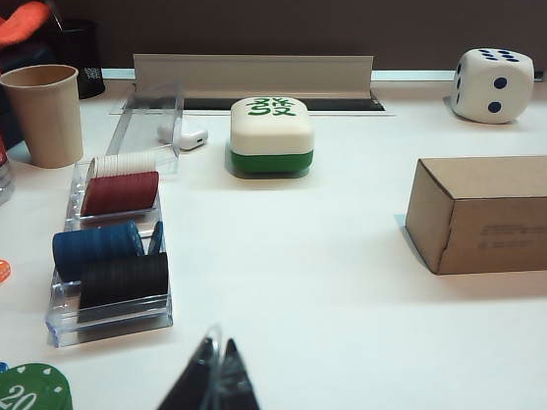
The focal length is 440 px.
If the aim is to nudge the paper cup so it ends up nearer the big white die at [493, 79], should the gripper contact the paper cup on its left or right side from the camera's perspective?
left
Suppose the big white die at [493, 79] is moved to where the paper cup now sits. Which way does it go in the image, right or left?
left
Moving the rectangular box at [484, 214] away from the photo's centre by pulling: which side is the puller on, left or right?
right
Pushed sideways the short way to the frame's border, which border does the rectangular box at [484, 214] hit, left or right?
right
